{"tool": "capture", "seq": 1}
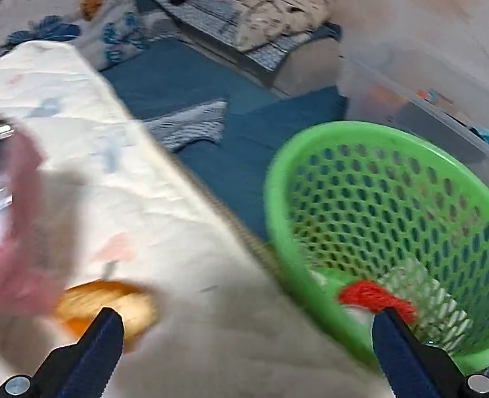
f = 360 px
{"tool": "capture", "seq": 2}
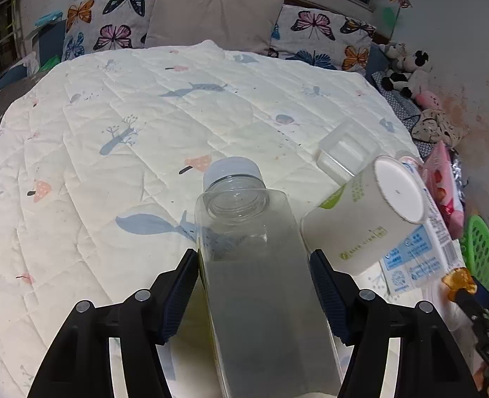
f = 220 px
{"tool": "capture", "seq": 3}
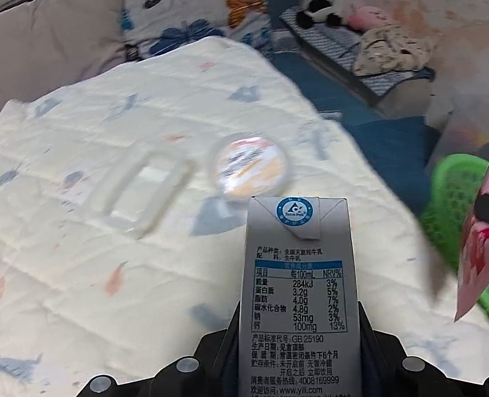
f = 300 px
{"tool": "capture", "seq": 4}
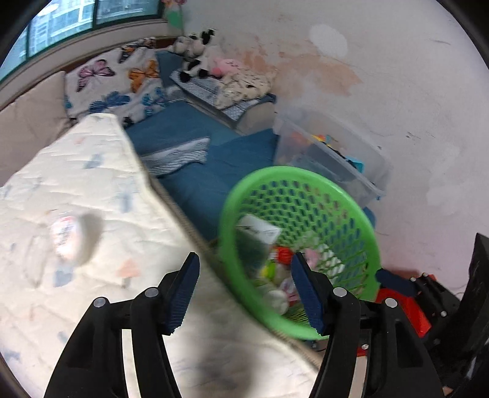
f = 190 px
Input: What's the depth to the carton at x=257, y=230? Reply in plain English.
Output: The z-distance from the camera to the carton at x=257, y=230 is 29.2 cm.
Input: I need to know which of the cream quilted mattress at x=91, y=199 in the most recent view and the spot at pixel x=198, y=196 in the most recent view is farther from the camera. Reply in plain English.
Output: Comparing the cream quilted mattress at x=91, y=199 in the most recent view with the spot at pixel x=198, y=196 in the most recent view, the object at greater depth is the spot at pixel x=198, y=196 in the most recent view.
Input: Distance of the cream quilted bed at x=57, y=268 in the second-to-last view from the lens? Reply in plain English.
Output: The cream quilted bed at x=57, y=268 in the second-to-last view has a depth from the camera of 20.1 cm.
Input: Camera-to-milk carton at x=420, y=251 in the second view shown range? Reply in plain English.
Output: The distance between the camera and the milk carton at x=420, y=251 in the second view shown comes out to 12.6 cm.
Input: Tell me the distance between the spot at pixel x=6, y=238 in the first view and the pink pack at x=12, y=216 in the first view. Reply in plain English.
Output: The pink pack at x=12, y=216 in the first view lies at a distance from the spot at pixel x=6, y=238 in the first view of about 1.2 cm.
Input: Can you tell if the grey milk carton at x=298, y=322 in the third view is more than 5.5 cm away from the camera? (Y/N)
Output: Y
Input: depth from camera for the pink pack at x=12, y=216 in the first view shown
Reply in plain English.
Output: The distance between the camera and the pink pack at x=12, y=216 in the first view shown comes out to 14.7 cm.
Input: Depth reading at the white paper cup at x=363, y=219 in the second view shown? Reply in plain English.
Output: Along the camera's viewing axis, the white paper cup at x=363, y=219 in the second view shown is 11.7 cm out.
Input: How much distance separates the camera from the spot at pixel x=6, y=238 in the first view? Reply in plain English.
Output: The range from the camera to the spot at pixel x=6, y=238 in the first view is 14.0 cm.
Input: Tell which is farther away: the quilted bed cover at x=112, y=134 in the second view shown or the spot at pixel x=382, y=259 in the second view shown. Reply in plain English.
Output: Of the two, the quilted bed cover at x=112, y=134 in the second view shown and the spot at pixel x=382, y=259 in the second view shown, the farther is the quilted bed cover at x=112, y=134 in the second view shown.
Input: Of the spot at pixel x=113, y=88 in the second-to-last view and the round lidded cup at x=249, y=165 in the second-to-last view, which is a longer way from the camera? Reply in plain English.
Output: Between the spot at pixel x=113, y=88 in the second-to-last view and the round lidded cup at x=249, y=165 in the second-to-last view, the greater distance from the camera belongs to the spot at pixel x=113, y=88 in the second-to-last view.
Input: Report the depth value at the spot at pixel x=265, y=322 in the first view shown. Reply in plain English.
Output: Along the camera's viewing axis, the spot at pixel x=265, y=322 in the first view shown is 20.6 cm out.
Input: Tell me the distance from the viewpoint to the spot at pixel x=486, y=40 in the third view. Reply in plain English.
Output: The spot at pixel x=486, y=40 in the third view lies at roughly 62.0 cm from the camera.
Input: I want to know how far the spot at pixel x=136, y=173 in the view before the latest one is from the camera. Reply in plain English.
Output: The z-distance from the camera to the spot at pixel x=136, y=173 in the view before the latest one is 26.7 cm.
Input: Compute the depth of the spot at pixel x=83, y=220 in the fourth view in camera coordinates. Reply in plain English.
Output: The distance from the camera to the spot at pixel x=83, y=220 in the fourth view is 18.1 cm.
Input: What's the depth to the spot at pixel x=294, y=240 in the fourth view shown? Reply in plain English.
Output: The depth of the spot at pixel x=294, y=240 in the fourth view shown is 43.1 cm.
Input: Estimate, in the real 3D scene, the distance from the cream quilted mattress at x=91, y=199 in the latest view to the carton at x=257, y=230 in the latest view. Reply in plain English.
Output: The carton at x=257, y=230 in the latest view lies at a distance from the cream quilted mattress at x=91, y=199 in the latest view of about 25.6 cm.
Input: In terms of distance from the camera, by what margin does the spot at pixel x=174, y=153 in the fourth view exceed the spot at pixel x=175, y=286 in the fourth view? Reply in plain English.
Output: The depth of the spot at pixel x=174, y=153 in the fourth view minus the depth of the spot at pixel x=175, y=286 in the fourth view comes out to 63.4 cm.
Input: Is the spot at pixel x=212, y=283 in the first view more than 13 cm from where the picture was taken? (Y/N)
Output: Y
